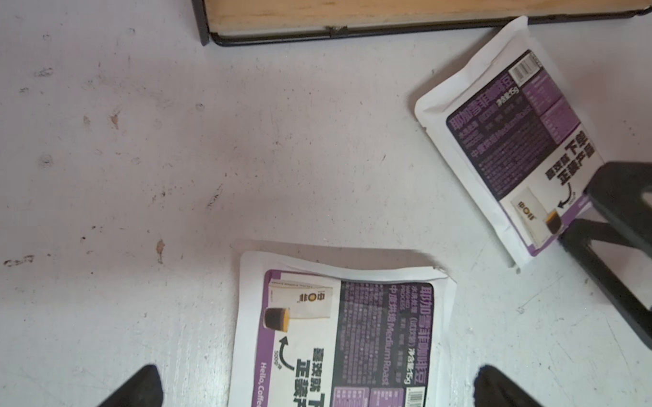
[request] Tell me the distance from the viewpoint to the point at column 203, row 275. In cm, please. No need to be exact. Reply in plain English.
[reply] The distance from the camera to the point at column 203, row 275 is 16 centimeters.
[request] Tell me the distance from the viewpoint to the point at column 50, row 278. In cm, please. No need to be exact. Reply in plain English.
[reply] The distance from the camera to the point at column 50, row 278 is 15 centimeters.
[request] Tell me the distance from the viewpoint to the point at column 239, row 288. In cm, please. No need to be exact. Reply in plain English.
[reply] The distance from the camera to the point at column 239, row 288 is 17 centimeters.
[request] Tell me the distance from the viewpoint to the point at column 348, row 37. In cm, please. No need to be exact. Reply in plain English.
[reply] The distance from the camera to the point at column 348, row 37 is 18 centimeters.
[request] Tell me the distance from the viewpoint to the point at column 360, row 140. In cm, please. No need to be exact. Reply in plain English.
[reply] The distance from the camera to the point at column 360, row 140 is 18 centimeters.
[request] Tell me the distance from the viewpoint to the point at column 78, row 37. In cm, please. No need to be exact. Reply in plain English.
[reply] The distance from the camera to the point at column 78, row 37 is 15 centimeters.
